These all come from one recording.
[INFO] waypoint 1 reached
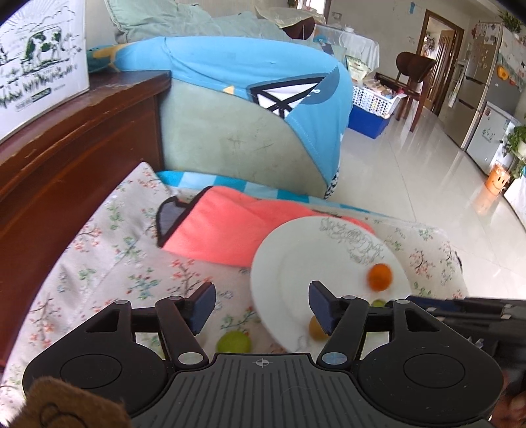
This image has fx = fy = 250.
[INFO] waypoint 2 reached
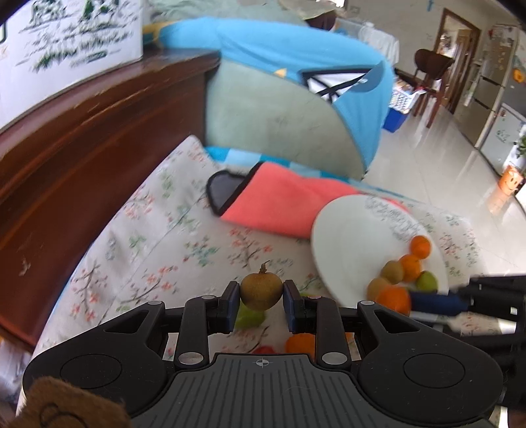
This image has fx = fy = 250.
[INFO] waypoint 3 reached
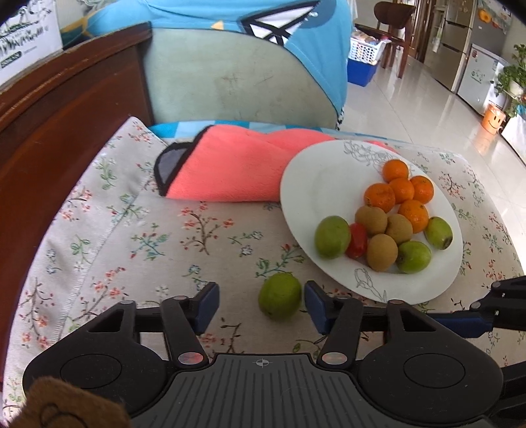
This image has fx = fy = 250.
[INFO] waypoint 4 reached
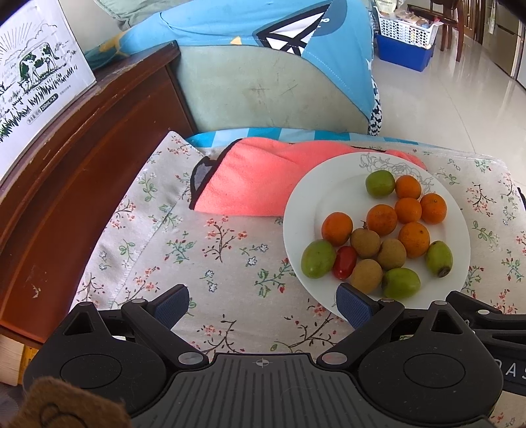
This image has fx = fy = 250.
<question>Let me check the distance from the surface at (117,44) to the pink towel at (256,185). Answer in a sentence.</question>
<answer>I get 16.3 inches.</answer>
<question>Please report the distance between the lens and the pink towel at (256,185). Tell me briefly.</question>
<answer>10.9 inches or so.</answer>
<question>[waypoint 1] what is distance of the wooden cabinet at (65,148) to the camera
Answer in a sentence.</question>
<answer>I'd estimate 7.7 inches.</answer>
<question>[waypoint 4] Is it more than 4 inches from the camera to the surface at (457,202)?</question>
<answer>Yes.</answer>
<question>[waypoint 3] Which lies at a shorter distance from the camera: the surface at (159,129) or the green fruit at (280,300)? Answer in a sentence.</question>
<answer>Pretty sure it's the green fruit at (280,300).</answer>
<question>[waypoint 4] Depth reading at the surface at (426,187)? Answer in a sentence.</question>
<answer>That's 9.4 inches.</answer>
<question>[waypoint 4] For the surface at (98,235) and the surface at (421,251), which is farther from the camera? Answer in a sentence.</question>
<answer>I think the surface at (98,235).</answer>
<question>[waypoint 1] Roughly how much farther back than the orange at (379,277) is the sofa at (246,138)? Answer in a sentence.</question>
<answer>It's 4.4 inches farther away.</answer>
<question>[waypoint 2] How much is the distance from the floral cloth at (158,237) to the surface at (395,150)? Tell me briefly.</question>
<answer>About 59.1 inches apart.</answer>
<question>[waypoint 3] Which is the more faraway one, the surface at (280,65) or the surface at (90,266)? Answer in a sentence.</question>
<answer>The more distant is the surface at (280,65).</answer>
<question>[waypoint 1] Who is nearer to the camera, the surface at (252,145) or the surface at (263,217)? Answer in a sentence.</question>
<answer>The surface at (263,217) is nearer the lens.</answer>
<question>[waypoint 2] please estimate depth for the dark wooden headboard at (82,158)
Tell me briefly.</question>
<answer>Looks like 7.1 inches.</answer>
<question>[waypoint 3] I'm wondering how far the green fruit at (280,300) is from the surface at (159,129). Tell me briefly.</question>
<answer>~12.5 inches</answer>
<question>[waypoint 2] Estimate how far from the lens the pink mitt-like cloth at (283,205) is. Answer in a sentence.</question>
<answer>The pink mitt-like cloth at (283,205) sits about 12.0 inches away.</answer>
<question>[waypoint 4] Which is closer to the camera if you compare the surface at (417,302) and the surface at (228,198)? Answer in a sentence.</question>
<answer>Pretty sure it's the surface at (417,302).</answer>
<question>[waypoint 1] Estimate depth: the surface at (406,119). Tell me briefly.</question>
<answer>Around 88.0 inches.</answer>
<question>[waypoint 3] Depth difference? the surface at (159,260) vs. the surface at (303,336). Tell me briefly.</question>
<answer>1.4 inches, approximately.</answer>
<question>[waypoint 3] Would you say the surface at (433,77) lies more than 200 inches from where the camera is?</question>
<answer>No.</answer>
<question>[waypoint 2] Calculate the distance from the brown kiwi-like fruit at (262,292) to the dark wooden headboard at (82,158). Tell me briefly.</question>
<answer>Close to 8.0 inches.</answer>
